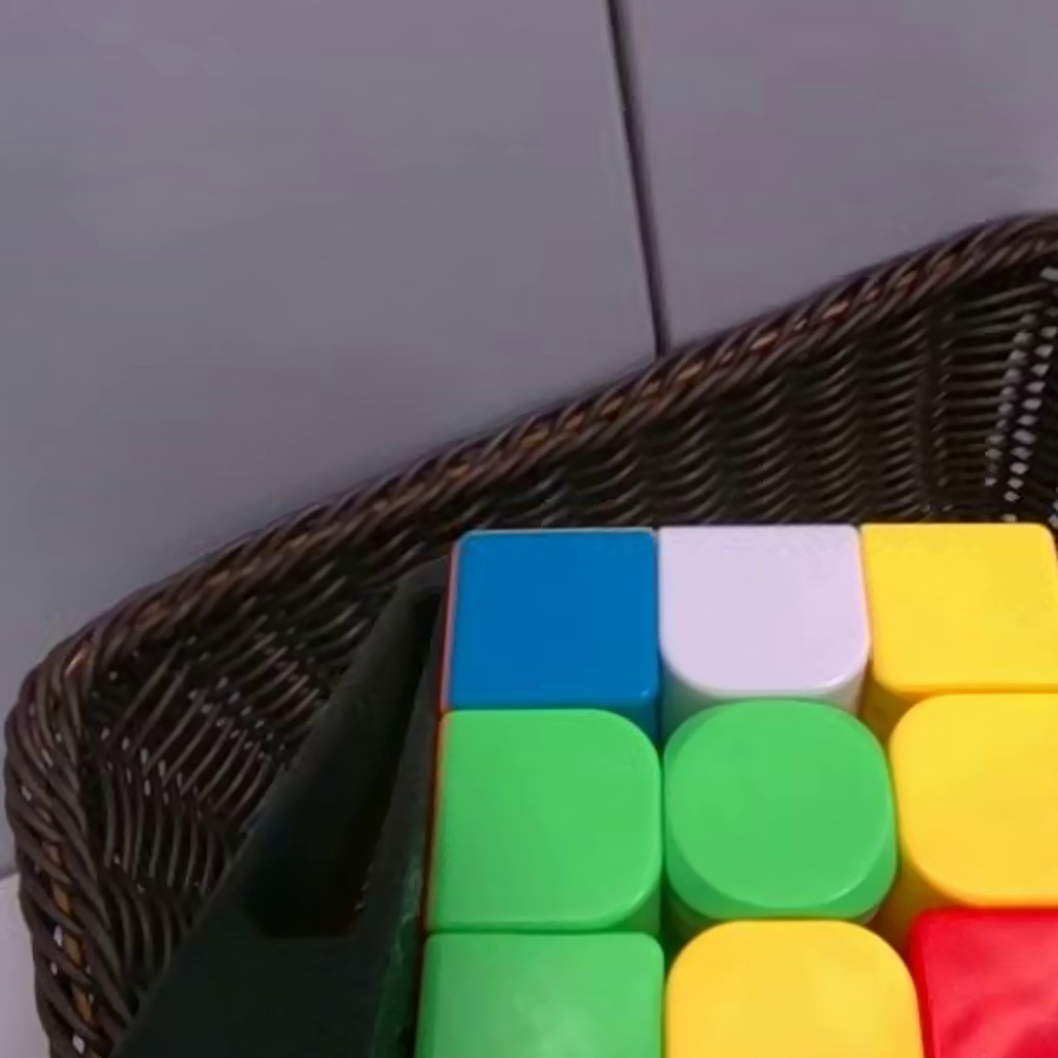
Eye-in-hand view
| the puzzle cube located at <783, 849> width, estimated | 1.7 centimeters. |
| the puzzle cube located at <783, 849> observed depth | 8.3 centimeters. |
